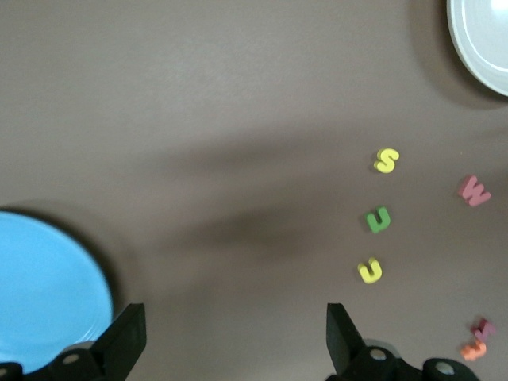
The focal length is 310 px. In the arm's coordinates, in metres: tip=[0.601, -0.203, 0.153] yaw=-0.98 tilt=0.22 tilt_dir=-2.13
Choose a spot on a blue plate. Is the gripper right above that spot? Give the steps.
Blue plate: at (55, 301)
Going straight down, the gripper lands at: (231, 210)
Offset right in the image: about -0.187 m
Offset up in the image: about -0.087 m
Image right, in the arm's axes = (cos(yaw), sin(yaw)) = (cos(-0.98), sin(-0.98)) = (0.557, -0.830)
Image up, in the arm's axes = (-sin(yaw), cos(yaw)) = (0.830, 0.557)
Move = offset right * image right + offset up * image up = -0.187 * (0.557, -0.830) + (-0.087) * (0.830, 0.557) = (-0.176, 0.107) m
Goal = tip + move = (0.601, -0.203) + (-0.176, 0.107) = (0.425, -0.096) m
Length of the move = sqrt((-0.176)^2 + 0.107^2) = 0.206 m
Lined up (within 0.02 m)? 0.206 >= 0.02, so no
